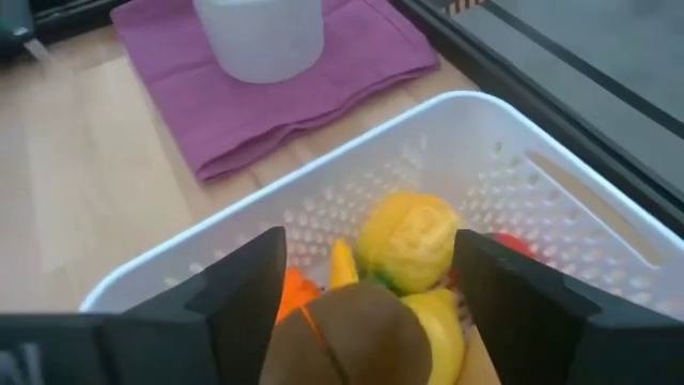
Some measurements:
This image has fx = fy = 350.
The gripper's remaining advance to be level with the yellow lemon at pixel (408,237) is 5.5 cm.
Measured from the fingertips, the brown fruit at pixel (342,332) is 3.1 cm away.
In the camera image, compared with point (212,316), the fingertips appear higher.
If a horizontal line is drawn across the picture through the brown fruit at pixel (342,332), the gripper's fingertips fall above it.
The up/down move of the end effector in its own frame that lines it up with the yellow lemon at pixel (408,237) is 2.6 cm down.
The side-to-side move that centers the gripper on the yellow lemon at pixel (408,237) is 2.2 cm to the right.
